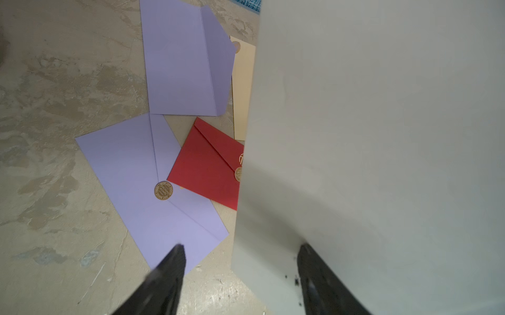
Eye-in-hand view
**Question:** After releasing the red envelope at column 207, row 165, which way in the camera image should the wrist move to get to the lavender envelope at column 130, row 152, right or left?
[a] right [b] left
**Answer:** [b]

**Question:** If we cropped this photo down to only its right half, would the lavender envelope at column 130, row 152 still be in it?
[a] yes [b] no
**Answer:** [b]

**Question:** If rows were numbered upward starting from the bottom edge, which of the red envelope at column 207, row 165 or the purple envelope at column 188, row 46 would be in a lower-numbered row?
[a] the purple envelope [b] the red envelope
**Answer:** [b]

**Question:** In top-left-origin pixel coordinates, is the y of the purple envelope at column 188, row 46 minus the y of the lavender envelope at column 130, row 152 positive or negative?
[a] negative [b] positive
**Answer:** [a]

